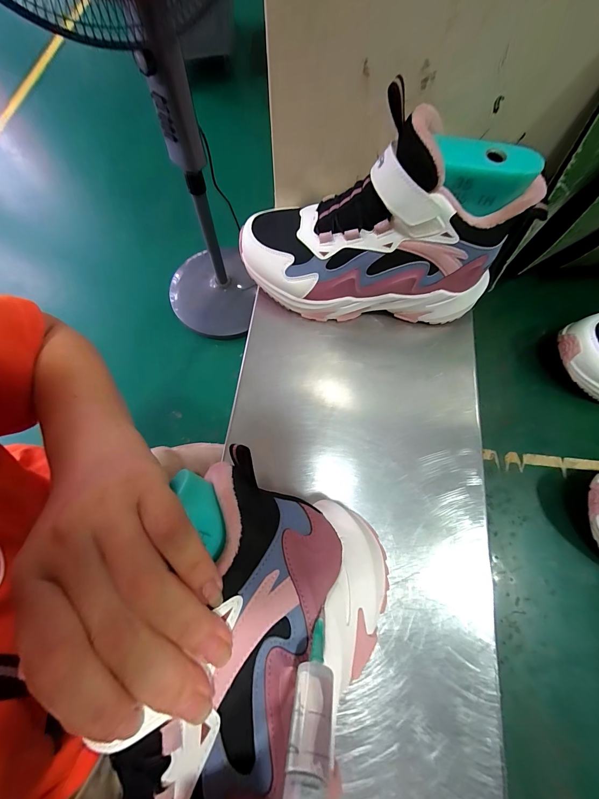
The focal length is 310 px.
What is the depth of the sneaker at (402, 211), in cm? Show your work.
Edge pixels: (435, 109), (285, 308)
Physical size across the view ≈ 21.8 cm
Apparent size = √((435 − 285)² + (308 − 109)²) = 249 px
Distance = focal length × physical size / apparent size = 310 × 21.8 / 249 = 27.1 cm
